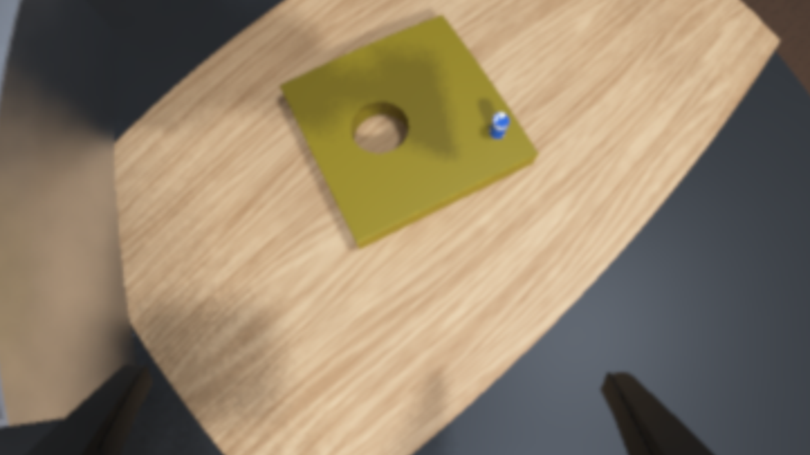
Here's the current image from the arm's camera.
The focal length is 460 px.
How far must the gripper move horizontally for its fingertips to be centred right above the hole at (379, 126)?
0.10 meters.
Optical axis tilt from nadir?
14 deg.
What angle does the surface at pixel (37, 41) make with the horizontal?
90 deg.
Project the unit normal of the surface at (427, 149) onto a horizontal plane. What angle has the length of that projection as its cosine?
90 deg.
